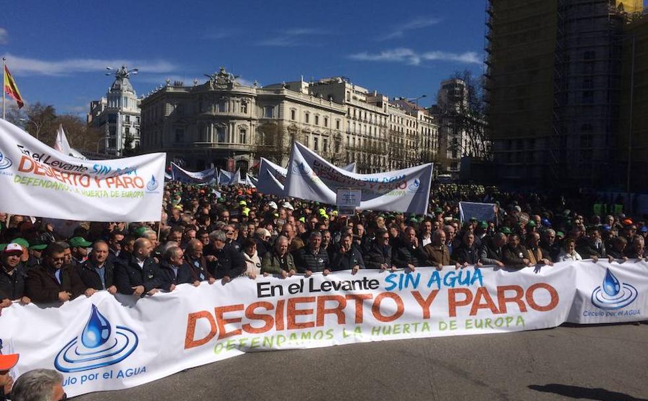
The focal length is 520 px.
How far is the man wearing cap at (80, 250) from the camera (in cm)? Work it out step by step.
Edge pixels: (79, 236), (79, 264)
True size ≈ 31.3 cm
Size in pixels = 264 − 236 = 28 px
Distance from the camera = focal length × true size ÷ size in pixels = 520 × 31.3 ÷ 28 = 581.3 cm
